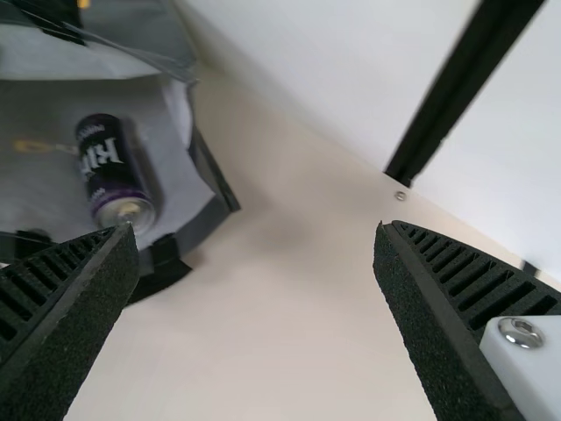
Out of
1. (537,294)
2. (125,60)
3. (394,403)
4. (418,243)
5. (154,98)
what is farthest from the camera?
(154,98)

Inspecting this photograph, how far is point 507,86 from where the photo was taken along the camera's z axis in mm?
292

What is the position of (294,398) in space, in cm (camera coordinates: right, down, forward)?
(1.3, 17.2, 31.1)

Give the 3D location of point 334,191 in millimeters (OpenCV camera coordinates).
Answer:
(66, -23, 431)

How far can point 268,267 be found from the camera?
373mm

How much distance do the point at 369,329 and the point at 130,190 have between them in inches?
10.70

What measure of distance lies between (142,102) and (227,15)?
160mm

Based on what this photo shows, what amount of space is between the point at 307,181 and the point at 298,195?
2.3 centimetres

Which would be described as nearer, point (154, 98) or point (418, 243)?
point (418, 243)

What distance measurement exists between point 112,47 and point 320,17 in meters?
0.217

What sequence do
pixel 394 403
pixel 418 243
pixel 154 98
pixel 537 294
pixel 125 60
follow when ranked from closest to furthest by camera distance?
pixel 537 294, pixel 418 243, pixel 125 60, pixel 394 403, pixel 154 98

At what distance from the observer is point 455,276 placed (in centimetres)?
8.2

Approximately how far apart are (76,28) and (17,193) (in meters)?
0.166

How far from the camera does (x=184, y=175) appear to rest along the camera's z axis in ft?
1.218

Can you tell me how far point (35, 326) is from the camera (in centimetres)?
6.8

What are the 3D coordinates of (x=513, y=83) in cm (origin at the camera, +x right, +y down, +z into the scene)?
(19.6, -10.7, 28.8)

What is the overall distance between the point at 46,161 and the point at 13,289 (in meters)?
0.358

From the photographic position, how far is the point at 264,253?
1.250 ft

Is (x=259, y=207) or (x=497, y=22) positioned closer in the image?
(x=497, y=22)

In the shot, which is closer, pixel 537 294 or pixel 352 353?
pixel 537 294

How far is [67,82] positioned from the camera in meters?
0.462

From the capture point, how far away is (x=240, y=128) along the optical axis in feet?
1.543

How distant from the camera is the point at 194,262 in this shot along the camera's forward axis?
369mm
